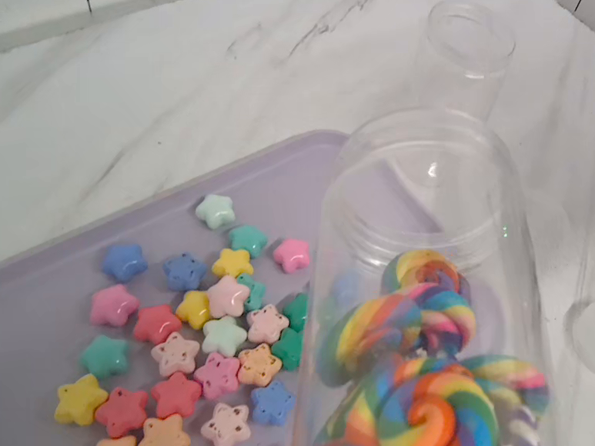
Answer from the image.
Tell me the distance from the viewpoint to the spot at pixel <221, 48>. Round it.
47cm

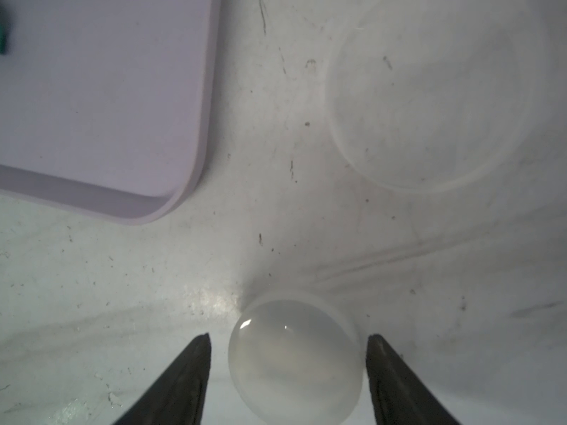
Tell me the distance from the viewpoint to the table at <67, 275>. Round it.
13cm

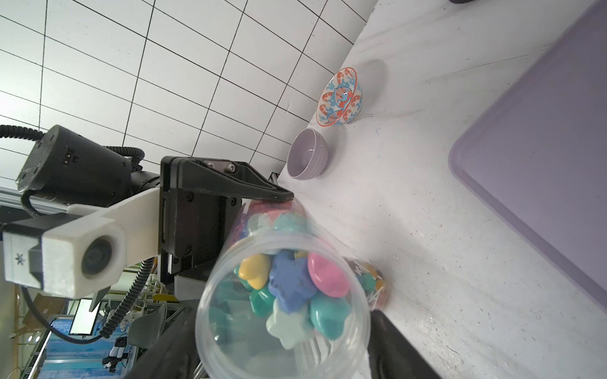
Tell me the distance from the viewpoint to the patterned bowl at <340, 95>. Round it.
55cm

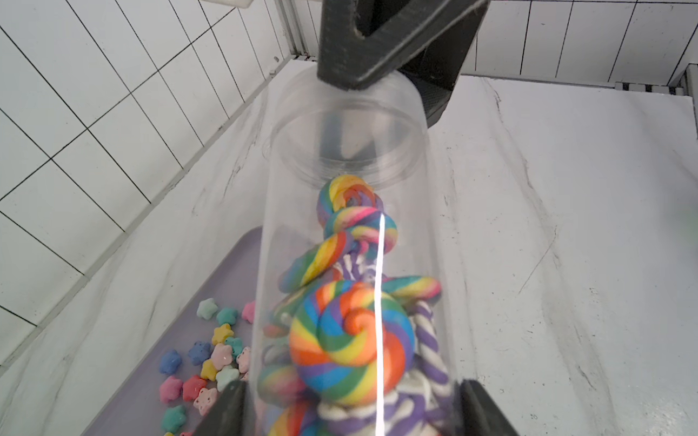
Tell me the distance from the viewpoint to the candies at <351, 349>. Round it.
7cm

